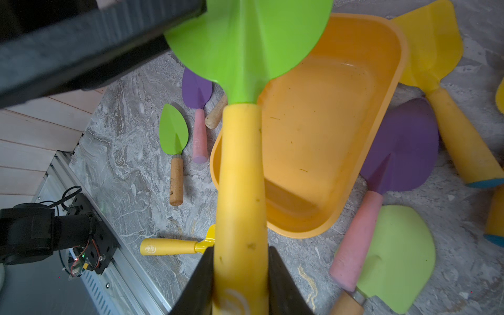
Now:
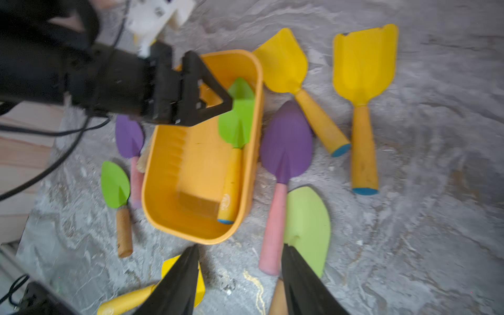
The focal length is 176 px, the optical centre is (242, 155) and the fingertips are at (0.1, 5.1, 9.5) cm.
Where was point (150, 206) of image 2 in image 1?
[216, 169]
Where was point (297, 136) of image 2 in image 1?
[418, 145]
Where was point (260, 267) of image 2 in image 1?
[331, 274]
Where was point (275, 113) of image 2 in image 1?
[392, 108]
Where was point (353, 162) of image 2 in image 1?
[497, 202]
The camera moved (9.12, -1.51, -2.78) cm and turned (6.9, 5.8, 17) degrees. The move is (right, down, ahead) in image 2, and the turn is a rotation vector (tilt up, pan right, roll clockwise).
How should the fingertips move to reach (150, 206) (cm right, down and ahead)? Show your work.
In image 1: (216, 169)
Lens distortion: small
Without the rotation = (216, 169) rotated by (-6.9, -5.8, -17) degrees = (206, 201)
Parallax in x = 206 − 150 = 56 px
Pixels from centre = 206 − 242 = -36 px
Depth = (focal length × move right − pixels from centre × move ahead) ÷ parallax = (176 × 9.12 − (-36) × (-2.78)) ÷ 56 = (1605.12 − 100.08) ÷ 56 = 1505.04 ÷ 56 = 26.9 cm
Right of the camera ≈ -13.9 cm
Down from the camera ≈ 7.3 cm
From the fingertips = (right, down, depth) − fingertips = (-13.9, 7.3, 26.9) − (0.1, 5.1, 9.5) = (-14.0, 2.2, 17.4) cm
Is that point where the fingertips would close? no
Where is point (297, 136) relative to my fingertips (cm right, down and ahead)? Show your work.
In image 1: (418, 145)
Lens distortion: small
Without the rotation = (418, 145) rotated by (-6.9, -5.8, -17) degrees = (377, 122)
Parallax in x = 377 − 297 = 80 px
Pixels from centre = 377 − 242 = 135 px
Depth = (focal length × move right − pixels from centre × move ahead) ÷ parallax = (176 × 9.12 − 135 × (-2.78)) ÷ 80 = (1605.12 − (-375.3)) ÷ 80 = 1980.42 ÷ 80 = 24.8 cm
Right of the camera ≈ 7.8 cm
Down from the camera ≈ -2.5 cm
From the fingertips = (right, down, depth) − fingertips = (7.8, -2.5, 24.8) − (0.1, 5.1, 9.5) = (7.7, -7.6, 15.3) cm
Is that point where the fingertips would close? no
